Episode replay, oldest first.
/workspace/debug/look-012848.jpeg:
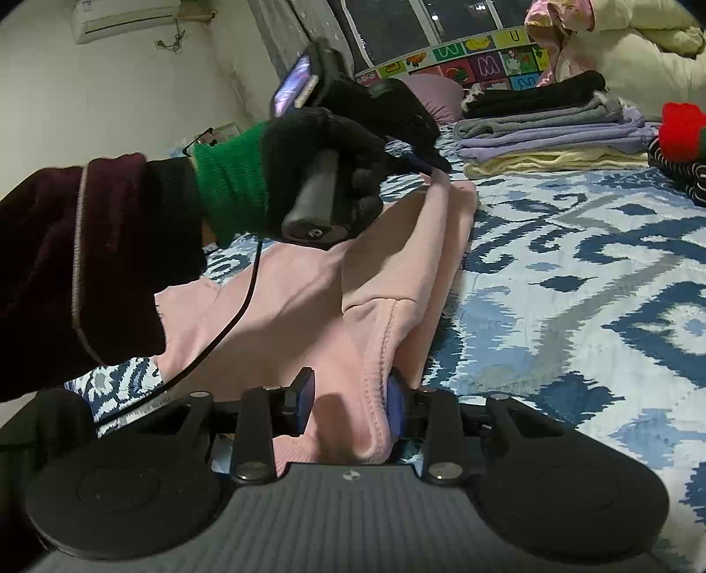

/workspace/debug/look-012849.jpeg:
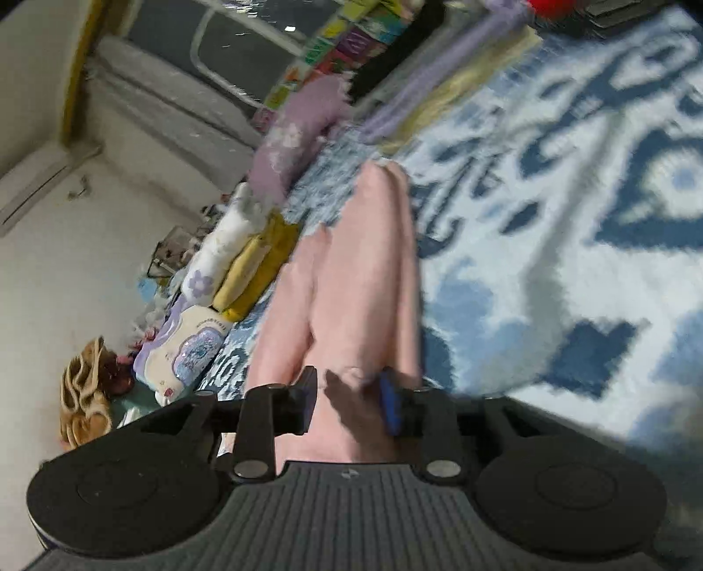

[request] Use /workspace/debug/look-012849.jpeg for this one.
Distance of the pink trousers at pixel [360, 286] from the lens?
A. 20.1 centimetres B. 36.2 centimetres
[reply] A
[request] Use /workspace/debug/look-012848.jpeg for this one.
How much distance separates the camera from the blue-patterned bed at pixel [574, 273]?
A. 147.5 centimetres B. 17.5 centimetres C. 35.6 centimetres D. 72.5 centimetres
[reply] B
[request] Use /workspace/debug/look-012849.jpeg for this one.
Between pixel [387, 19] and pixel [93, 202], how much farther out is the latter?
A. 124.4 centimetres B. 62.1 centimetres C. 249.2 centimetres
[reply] B
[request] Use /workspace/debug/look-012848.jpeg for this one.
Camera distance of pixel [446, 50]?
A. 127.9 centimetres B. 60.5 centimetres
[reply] A
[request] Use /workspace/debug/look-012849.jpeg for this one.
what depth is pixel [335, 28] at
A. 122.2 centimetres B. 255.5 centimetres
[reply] A
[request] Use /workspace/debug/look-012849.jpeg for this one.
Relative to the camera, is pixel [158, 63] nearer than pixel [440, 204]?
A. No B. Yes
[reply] A
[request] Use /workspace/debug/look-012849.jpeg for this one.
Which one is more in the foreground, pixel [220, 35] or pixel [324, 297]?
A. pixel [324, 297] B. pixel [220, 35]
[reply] A
